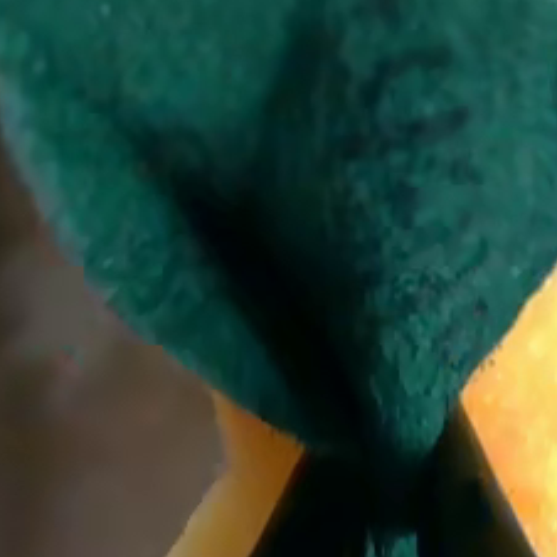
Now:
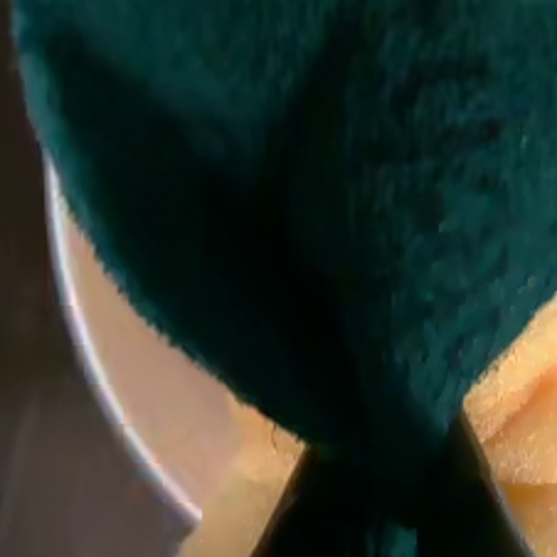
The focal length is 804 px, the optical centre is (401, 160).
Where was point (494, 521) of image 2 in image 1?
on the gripper
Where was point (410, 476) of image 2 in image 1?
on the gripper
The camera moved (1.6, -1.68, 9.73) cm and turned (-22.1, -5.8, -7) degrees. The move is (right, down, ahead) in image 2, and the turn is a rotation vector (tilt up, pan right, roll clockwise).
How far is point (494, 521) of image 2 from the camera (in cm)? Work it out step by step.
Match in image 1: it moves with the camera, so can't triangulate
Depth by eye ≈ 6.6 cm
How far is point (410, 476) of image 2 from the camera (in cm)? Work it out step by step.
Match in image 1: it moves with the camera, so can't triangulate
Depth by eye ≈ 7.3 cm
